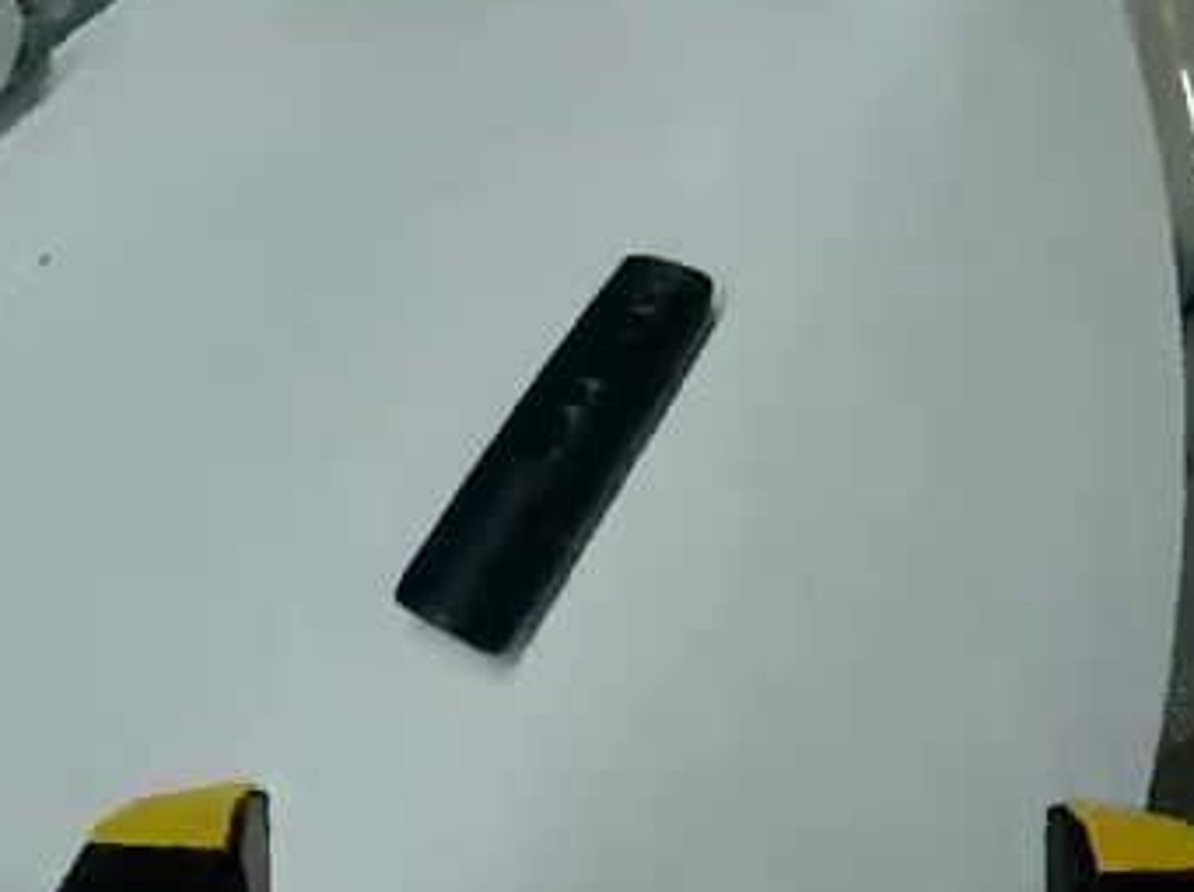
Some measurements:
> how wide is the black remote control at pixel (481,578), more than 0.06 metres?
no
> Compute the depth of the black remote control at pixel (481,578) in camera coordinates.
0.206 metres
